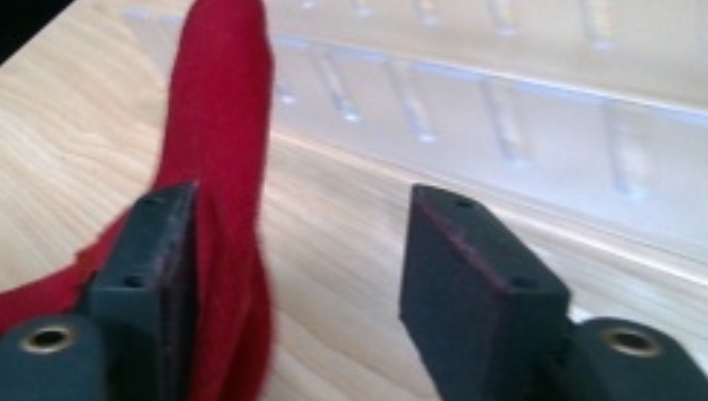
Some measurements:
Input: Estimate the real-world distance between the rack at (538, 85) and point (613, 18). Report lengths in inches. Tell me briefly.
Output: ~2.9 in
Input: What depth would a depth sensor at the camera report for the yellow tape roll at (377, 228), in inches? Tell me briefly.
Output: I'd need a view that shows the yellow tape roll, and this one doesn't.
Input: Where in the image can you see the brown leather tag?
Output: I don't see the brown leather tag anywhere in the frame.
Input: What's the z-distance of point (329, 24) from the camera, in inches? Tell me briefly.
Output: The camera is 13.7 in from point (329, 24).
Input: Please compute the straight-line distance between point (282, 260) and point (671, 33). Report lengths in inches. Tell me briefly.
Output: approx 6.7 in
